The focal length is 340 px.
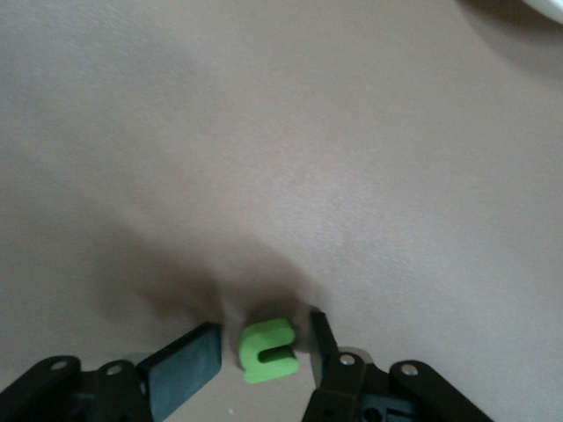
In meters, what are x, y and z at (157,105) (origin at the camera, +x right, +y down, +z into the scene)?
(-0.046, -0.039, 0.123)

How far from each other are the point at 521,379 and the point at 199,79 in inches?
8.73

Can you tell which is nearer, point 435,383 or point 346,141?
point 435,383

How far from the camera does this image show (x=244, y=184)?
0.441 feet

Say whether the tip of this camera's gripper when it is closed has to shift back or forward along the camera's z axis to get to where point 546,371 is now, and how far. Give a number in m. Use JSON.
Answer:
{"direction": "forward", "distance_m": 0.024}

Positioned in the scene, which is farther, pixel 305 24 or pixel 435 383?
pixel 305 24

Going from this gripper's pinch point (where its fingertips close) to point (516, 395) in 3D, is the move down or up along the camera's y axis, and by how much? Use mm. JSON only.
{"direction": "down", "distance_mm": 37}

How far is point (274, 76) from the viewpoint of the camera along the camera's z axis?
0.425ft

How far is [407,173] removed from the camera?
149mm

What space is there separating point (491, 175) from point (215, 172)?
0.13 meters

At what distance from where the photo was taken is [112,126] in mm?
121

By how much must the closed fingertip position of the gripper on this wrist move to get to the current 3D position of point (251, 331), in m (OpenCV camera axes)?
(-0.003, -0.014, -0.025)

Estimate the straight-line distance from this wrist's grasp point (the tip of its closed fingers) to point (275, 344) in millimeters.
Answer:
28

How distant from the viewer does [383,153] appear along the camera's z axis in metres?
0.14

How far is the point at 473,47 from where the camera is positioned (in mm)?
145

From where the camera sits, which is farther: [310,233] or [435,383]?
[310,233]

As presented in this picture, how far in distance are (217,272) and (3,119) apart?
0.09 m

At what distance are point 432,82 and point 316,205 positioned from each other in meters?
0.07

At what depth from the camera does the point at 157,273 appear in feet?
0.44

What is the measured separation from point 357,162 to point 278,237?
46 mm

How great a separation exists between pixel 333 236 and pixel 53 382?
10.8cm

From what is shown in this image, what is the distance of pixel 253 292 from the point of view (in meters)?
0.14

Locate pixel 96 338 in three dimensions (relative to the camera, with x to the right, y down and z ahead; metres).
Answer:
(-0.074, 0.049, 0.132)

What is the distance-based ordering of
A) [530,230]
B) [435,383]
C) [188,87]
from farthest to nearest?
[530,230] → [188,87] → [435,383]

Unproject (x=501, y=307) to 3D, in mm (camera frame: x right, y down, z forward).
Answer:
(112, 48, 174)

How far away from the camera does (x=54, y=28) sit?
112mm

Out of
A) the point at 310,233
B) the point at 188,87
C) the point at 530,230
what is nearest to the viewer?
the point at 188,87
